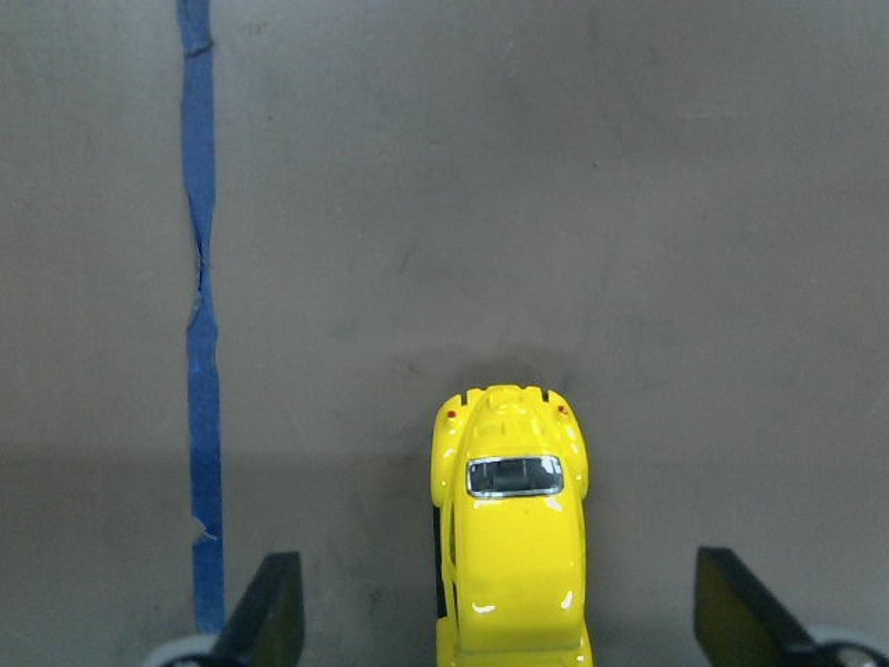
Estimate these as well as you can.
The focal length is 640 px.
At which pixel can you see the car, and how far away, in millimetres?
<511, 556>, 151mm
